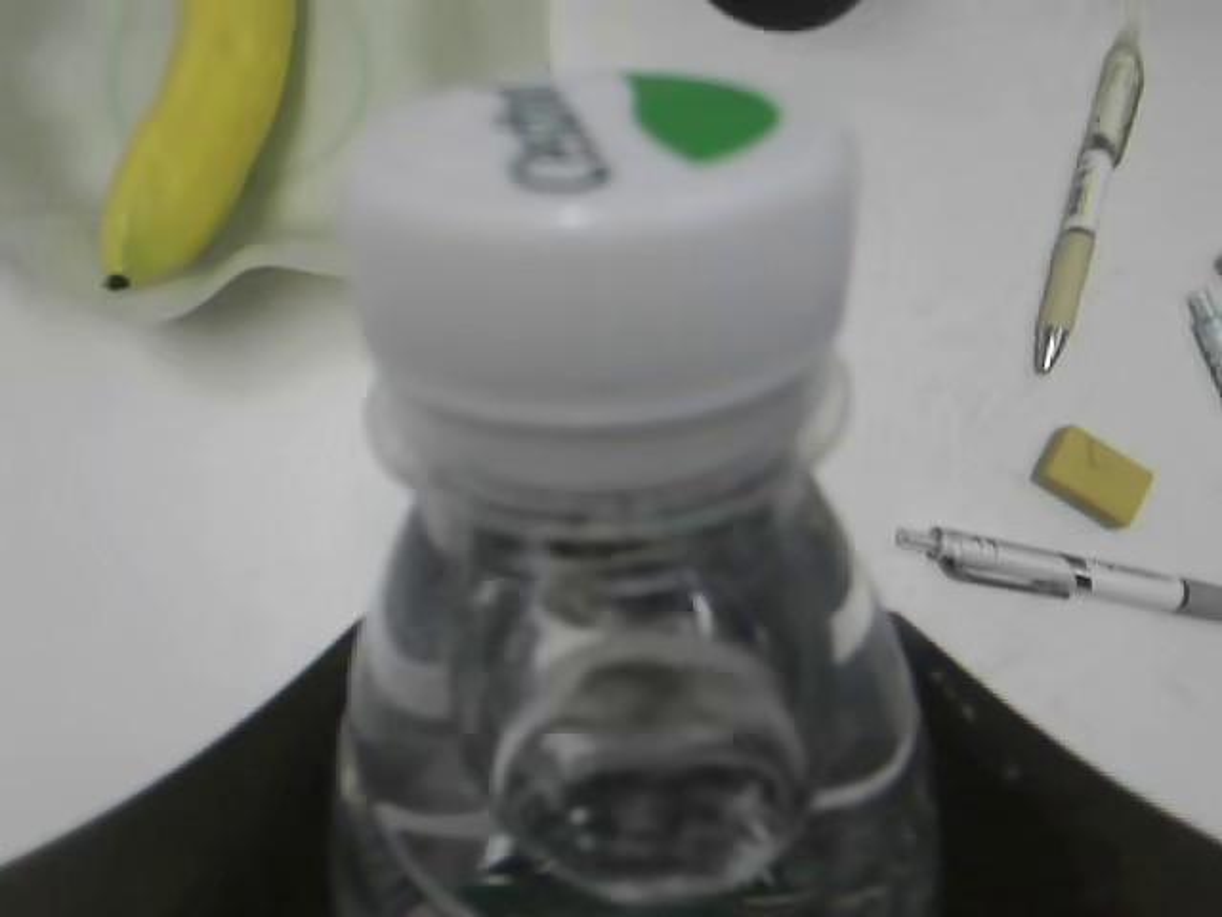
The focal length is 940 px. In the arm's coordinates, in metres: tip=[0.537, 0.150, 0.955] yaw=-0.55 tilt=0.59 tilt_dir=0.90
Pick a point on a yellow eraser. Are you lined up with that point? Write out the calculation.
Yellow eraser: at (1096, 478)
Spot straight below the gripper: (573, 660)
Error right in the image: about 0.173 m
Error up in the image: about 0.062 m
Image right, in the arm's axes = (cos(yaw), sin(yaw)) = (cos(-0.55), sin(-0.55)) = (0.853, -0.523)
Image up, in the arm's axes = (-sin(yaw), cos(yaw)) = (0.523, 0.853)
Move = error right * image right + error up * image up = 0.173 * (0.853, -0.523) + 0.062 * (0.523, 0.853) = (0.180, -0.038) m
New position = tip + move = (0.537, 0.150) + (0.180, -0.038) = (0.717, 0.112) m
Length of the move = sqrt(0.180^2 + (-0.038)^2) = 0.184 m
Lined up (within 0.02 m)? 0.184 >= 0.02, so no
